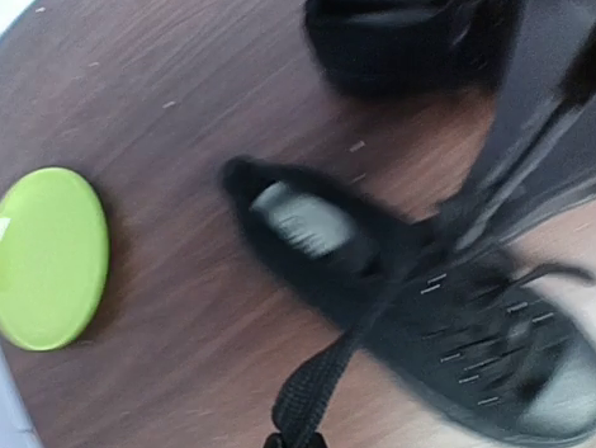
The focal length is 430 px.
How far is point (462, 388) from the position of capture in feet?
0.637

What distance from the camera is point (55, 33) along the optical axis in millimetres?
380

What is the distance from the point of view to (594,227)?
22.9 centimetres

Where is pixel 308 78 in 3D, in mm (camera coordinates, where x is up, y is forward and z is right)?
(104, 293, 8)

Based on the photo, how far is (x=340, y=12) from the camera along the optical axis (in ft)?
0.719

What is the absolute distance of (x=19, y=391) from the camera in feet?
1.016

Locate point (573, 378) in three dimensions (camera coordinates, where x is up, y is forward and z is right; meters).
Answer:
(-0.079, 0.179, 0.143)

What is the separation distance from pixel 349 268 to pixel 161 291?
145 millimetres

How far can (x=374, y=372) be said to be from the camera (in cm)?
24.7

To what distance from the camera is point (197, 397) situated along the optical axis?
0.887ft

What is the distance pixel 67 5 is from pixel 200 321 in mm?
377

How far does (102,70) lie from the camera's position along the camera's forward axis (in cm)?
34.7

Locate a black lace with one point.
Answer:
(337, 371)

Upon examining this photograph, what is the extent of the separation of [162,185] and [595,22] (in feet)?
0.944

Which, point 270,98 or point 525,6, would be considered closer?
point 525,6

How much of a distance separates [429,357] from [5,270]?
0.354 m

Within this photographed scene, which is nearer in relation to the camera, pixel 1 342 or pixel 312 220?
pixel 312 220

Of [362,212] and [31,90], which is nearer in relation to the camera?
[362,212]
